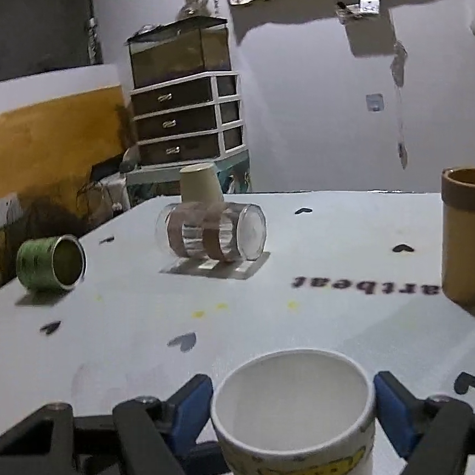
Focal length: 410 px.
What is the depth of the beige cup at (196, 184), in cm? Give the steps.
Real span ≈ 6.0 cm
Edges: (180, 187), (218, 181)
Apparent span = √((218 - 180)² + (187 - 181)²) = 38 px
Depth = focal length · real span / apparent span = 410 · 6.0 / 38 = 64.7 cm
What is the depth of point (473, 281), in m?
0.36
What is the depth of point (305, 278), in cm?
46.0
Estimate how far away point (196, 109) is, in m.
1.17
